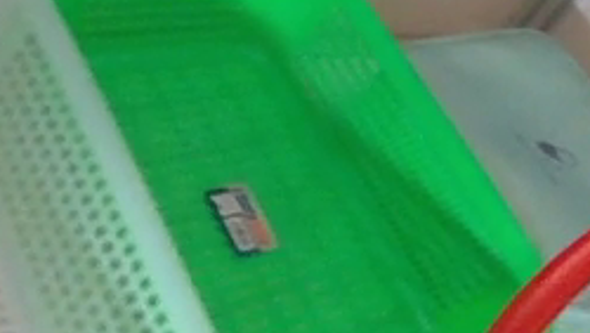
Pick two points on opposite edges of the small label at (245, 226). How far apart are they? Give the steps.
Actual span ≈ 5.2 cm
Endpoints: (226, 187), (258, 253)
Apparent span = √((258 − 226)² + (253 − 187)²) = 73 px
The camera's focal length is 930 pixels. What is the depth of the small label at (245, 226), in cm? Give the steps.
Distance from the camera = focal length × actual span ÷ apparent span = 930 × 5.2 ÷ 73 = 66.2 cm
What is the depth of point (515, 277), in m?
0.63
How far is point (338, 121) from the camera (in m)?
0.73
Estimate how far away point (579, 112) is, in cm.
80.7
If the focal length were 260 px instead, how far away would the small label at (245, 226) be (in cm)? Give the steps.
Distance from the camera = focal length × actual span ÷ apparent span = 260 × 5.2 ÷ 73 = 18.5 cm
